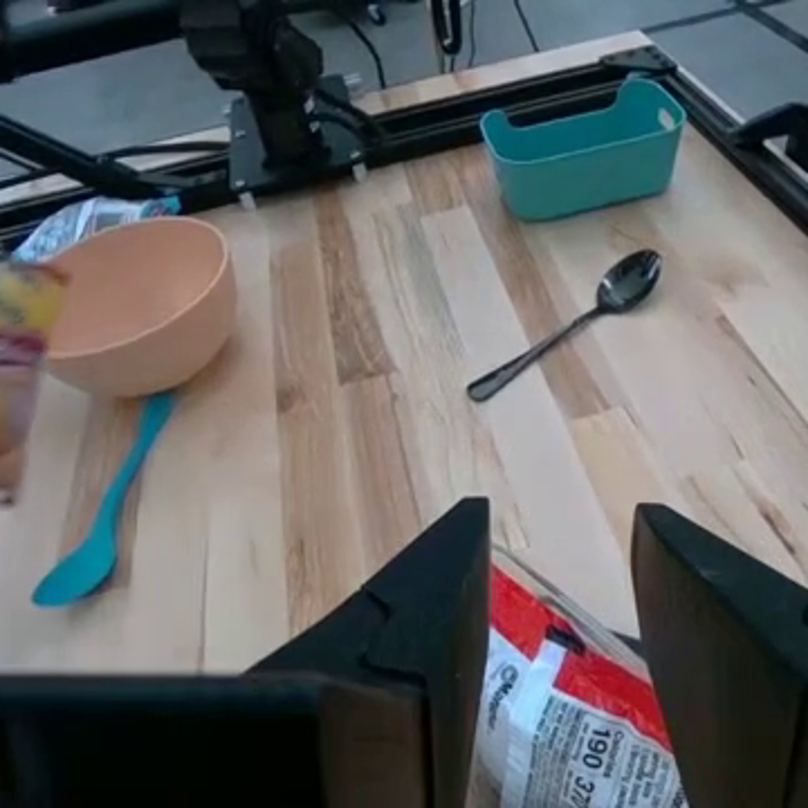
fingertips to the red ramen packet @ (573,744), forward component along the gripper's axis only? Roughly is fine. The fingertips would draw even with the red ramen packet @ (573,744) after a forward move of 6 centimeters.
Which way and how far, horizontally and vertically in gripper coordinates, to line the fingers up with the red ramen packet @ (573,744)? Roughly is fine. The in-plane displacement from the gripper axis to the red ramen packet @ (573,744) amounts to 1 centimeter to the right and 11 centimeters down.
